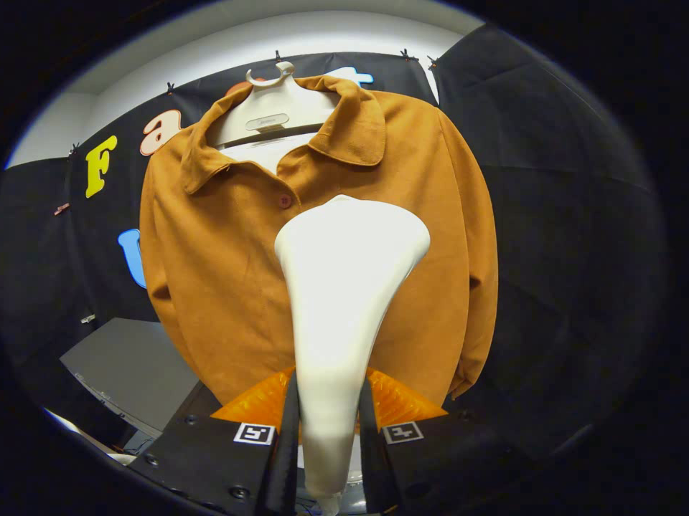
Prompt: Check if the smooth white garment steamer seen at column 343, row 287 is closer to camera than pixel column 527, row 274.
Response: yes

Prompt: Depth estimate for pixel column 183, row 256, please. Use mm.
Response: ~221 millimeters

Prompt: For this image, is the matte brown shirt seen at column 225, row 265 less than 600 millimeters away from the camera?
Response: yes

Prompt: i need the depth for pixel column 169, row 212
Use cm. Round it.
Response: ~21 centimeters

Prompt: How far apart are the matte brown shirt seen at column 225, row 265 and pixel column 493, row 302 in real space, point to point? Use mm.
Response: ~307 millimeters

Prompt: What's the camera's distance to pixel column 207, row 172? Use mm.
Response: ~186 millimeters

